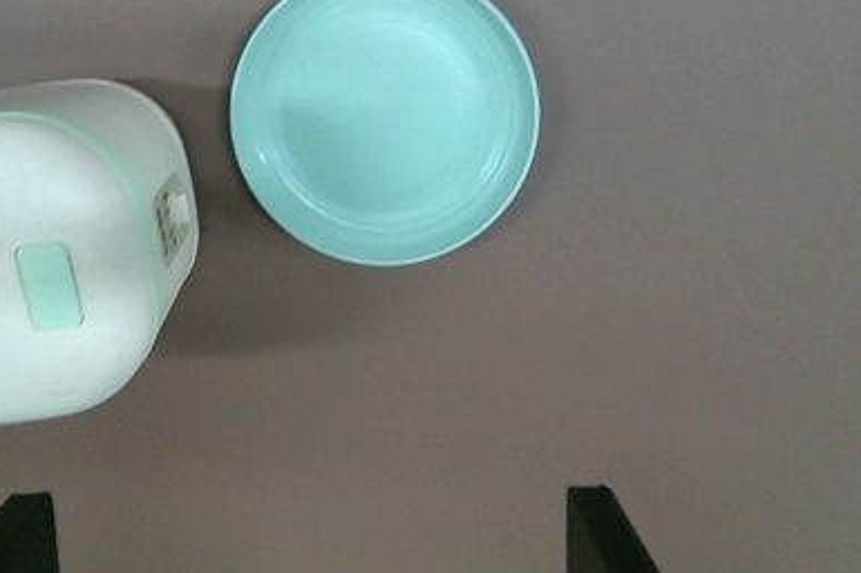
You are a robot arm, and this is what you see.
> In a list sorted by decreasing x-coordinate, would an object exactly at the image centre come before or after the green square?
1. before
2. after
1. before
> Assuming x increases rightward, does the green square have a larger x-coordinate than the image's centre pixel?
1. yes
2. no
2. no
